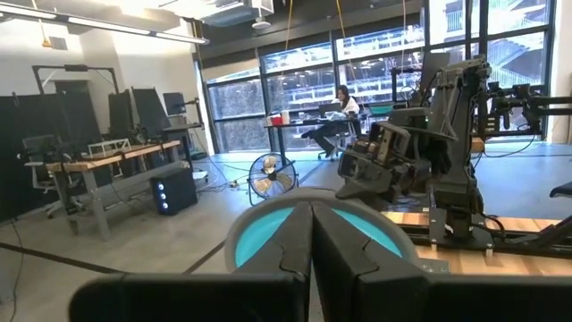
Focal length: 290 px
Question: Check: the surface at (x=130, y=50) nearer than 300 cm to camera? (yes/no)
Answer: No.

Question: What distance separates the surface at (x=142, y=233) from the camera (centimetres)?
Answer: Roughly 303.8 cm.

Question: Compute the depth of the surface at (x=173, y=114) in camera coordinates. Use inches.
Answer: About 170.3 in from the camera.

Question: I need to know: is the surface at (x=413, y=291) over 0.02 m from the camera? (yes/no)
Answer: Yes.

